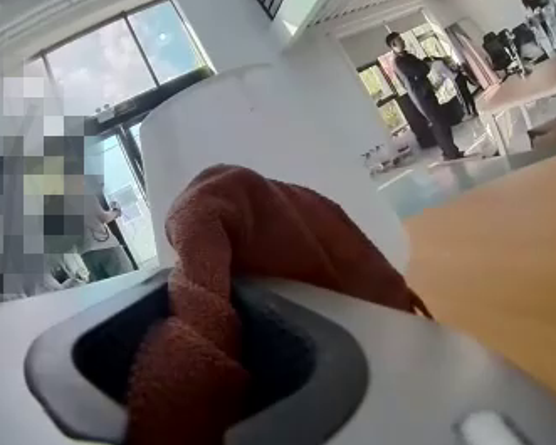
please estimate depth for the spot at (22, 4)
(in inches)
69.9 in
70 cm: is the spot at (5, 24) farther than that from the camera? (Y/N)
Y
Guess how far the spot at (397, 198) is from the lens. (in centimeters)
276.7 cm
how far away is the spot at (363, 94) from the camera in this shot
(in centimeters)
419.7 cm
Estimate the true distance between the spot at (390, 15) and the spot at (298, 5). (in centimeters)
320.3 cm
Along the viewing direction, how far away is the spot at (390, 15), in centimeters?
440.2 cm
